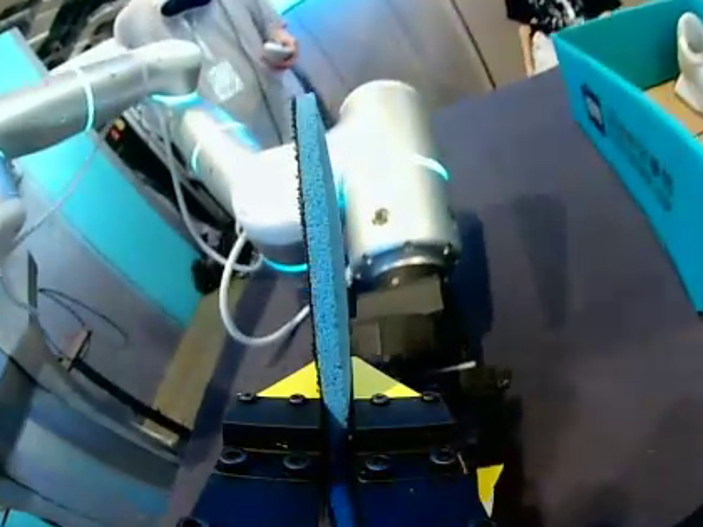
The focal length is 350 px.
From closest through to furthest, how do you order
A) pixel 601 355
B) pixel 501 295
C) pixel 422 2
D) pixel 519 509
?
pixel 519 509 → pixel 601 355 → pixel 501 295 → pixel 422 2

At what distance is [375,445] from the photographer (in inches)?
3.13

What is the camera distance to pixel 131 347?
6.652 feet

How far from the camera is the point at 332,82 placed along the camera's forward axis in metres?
1.76

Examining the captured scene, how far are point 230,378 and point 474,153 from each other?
529 millimetres

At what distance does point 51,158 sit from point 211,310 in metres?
1.62

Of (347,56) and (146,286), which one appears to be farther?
(146,286)

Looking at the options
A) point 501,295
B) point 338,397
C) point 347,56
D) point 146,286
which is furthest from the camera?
point 146,286

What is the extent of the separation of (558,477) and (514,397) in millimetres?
87

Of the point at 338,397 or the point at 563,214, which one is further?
the point at 563,214

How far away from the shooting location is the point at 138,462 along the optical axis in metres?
0.60

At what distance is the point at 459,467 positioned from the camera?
0.229 feet

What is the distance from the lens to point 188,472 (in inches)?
15.95

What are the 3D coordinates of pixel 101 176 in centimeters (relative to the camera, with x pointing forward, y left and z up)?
(200.7, 179.5, 58.4)

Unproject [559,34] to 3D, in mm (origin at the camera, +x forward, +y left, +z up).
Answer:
(343, -291, 303)

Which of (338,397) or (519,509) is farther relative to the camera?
(519,509)

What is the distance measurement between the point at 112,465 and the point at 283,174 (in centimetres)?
70.5

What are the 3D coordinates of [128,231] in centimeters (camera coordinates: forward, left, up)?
(216.3, 160.4, 19.6)

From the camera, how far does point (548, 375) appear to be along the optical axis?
264 millimetres

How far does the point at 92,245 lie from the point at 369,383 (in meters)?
2.52

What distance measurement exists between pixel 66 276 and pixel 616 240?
2538 millimetres

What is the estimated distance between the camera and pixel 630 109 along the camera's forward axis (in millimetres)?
227

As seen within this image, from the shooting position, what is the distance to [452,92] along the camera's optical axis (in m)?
1.69
